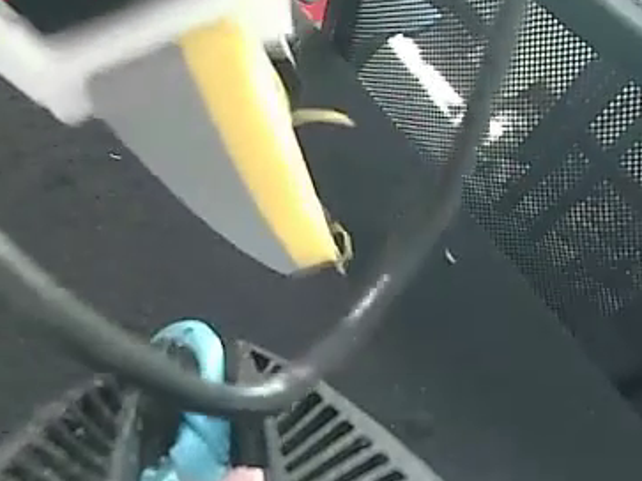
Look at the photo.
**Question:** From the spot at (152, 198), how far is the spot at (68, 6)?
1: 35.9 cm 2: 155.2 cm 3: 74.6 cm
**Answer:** 1

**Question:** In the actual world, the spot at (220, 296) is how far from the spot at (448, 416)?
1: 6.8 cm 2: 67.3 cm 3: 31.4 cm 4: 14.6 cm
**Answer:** 4

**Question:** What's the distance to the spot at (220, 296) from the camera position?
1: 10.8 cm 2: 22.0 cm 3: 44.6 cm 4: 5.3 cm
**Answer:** 3

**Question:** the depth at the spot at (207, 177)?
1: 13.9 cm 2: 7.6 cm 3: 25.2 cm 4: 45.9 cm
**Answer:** 1

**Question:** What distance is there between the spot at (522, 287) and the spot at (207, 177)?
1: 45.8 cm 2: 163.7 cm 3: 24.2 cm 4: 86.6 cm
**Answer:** 1

